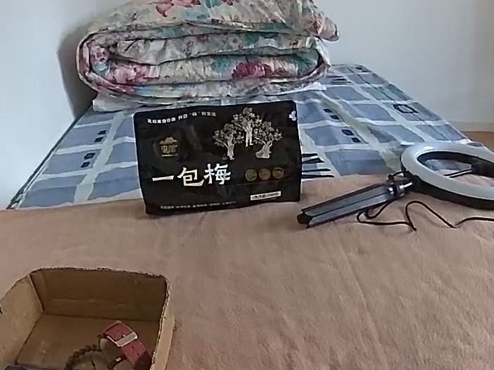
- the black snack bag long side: 235 millimeters.
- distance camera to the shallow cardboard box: 469 millimeters.
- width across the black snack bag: 149 millimeters.
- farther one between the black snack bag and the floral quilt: The floral quilt.
